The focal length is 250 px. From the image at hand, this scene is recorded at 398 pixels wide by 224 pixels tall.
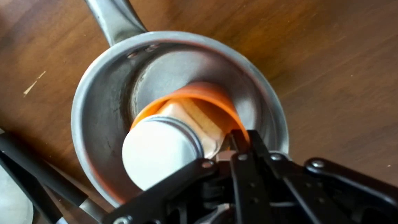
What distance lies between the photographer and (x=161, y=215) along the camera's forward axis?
0.291 feet

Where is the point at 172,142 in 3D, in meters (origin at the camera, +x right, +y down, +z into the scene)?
(-0.014, 0.016, 0.135)

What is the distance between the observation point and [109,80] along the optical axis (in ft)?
0.642

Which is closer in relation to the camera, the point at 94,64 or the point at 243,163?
the point at 243,163

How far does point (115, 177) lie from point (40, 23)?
167mm

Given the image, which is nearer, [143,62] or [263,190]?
[263,190]

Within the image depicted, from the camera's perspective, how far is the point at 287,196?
100 millimetres

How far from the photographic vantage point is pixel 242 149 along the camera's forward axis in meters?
0.139

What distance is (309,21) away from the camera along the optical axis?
0.211m

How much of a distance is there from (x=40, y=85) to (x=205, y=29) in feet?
0.609

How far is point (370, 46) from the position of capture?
0.688 ft

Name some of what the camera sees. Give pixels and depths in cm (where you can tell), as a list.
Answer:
- jar (158, 153)
- pot (104, 96): 20.4 cm
- orange cup (206, 90)

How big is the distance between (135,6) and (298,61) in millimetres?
151

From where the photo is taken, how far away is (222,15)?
8.63 inches

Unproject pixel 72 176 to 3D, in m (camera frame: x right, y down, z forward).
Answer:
(-0.156, 0.079, 0.309)

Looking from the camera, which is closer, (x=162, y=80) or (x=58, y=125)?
(x=162, y=80)

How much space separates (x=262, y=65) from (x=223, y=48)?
3.62 inches

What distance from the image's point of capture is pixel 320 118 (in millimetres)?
235
